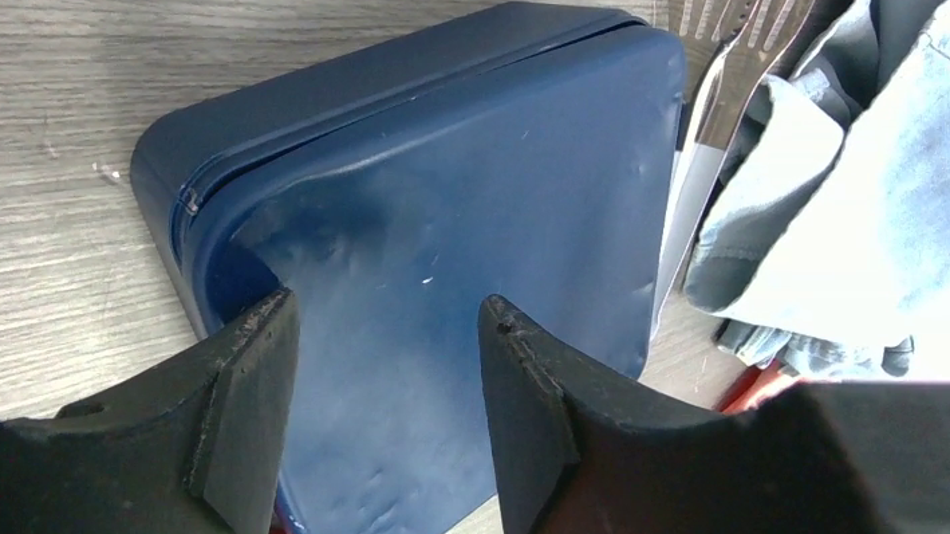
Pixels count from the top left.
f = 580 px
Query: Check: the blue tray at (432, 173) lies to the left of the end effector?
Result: no
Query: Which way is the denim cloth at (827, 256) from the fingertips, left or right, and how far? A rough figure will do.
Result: 30 centimetres to the right, approximately.
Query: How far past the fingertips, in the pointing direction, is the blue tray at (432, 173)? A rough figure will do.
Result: 3 centimetres forward.
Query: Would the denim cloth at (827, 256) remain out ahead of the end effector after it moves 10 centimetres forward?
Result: yes
